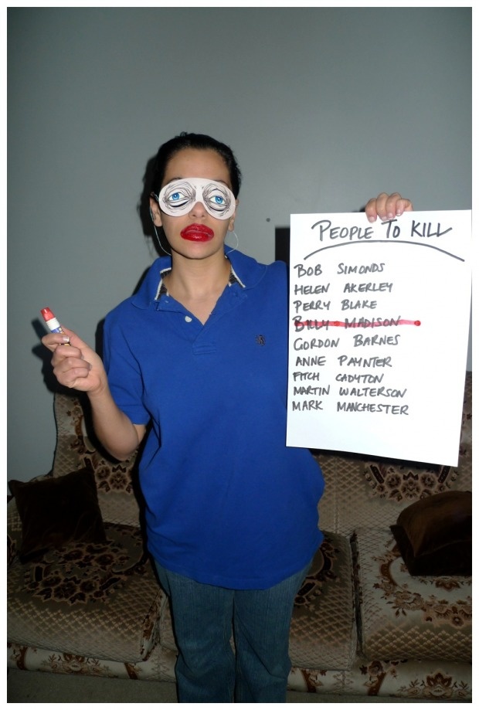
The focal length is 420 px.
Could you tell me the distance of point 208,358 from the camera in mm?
1072

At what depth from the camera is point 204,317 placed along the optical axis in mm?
1149

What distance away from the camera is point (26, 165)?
2186mm

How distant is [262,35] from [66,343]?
175cm

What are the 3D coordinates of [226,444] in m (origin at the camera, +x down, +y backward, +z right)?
(0.23, -1.08, -0.03)

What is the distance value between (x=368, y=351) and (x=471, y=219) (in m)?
0.36

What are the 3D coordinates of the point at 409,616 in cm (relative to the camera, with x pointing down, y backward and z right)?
(96, -155, 62)

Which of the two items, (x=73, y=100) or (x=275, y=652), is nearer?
(x=275, y=652)

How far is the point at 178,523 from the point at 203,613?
1.04ft

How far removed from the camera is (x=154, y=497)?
3.83ft

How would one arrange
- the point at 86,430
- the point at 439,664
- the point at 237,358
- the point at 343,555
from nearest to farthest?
1. the point at 237,358
2. the point at 439,664
3. the point at 343,555
4. the point at 86,430

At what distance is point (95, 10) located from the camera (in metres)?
1.97

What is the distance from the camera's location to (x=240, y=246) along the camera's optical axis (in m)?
2.18

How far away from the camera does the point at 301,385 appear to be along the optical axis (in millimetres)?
1064

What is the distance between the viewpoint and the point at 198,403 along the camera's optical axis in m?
1.07

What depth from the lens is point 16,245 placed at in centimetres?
230

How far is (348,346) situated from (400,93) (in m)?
1.53

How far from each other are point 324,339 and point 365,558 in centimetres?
126

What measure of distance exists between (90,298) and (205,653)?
1.77 metres

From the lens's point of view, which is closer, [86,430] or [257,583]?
[257,583]

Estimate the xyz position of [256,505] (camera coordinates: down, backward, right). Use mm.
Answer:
(397, -1113, 46)

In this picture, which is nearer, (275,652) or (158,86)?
(275,652)

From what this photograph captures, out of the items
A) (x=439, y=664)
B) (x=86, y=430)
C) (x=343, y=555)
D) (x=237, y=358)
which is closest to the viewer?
(x=237, y=358)
